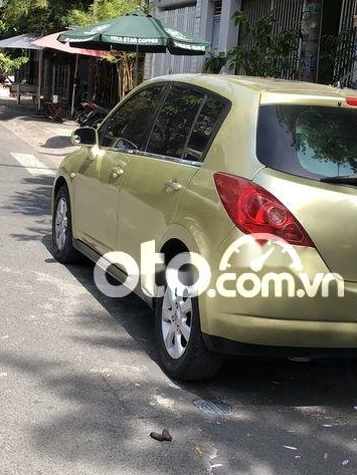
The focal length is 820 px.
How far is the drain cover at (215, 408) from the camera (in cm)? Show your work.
Edges: (193, 404), (231, 410)
Physical size ≈ 20.5 cm
Size in the image = √((231 − 193)² + (410 − 404)²) = 38 px
Distance from the camera = focal length × physical size ÷ size in the image = 820 × 20.5 ÷ 38 = 442.4 cm
